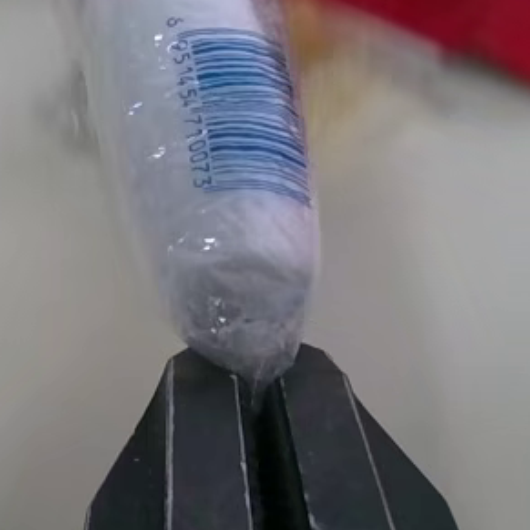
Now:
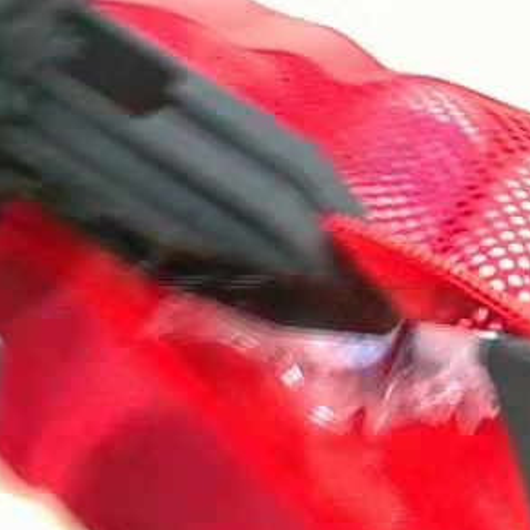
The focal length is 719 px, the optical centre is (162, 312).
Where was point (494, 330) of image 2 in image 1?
out of view
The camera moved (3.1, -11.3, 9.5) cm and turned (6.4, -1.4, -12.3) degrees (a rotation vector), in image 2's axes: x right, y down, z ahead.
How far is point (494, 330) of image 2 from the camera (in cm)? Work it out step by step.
Match in image 1: out of view, so can't triangulate
Estimated depth ≈ 11.1 cm
